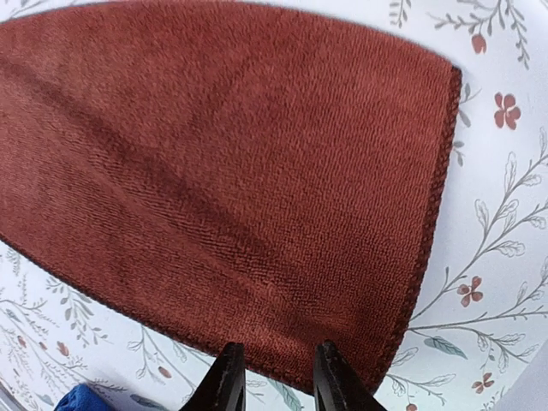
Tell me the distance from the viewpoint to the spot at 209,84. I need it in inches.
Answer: 4.1 in
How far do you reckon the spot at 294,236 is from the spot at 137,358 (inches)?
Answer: 4.2 in
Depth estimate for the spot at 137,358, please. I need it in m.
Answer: 0.127 m
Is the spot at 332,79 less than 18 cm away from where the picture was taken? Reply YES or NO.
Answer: YES
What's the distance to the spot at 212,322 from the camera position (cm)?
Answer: 11.4 cm
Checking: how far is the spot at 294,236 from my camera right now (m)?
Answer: 0.106 m
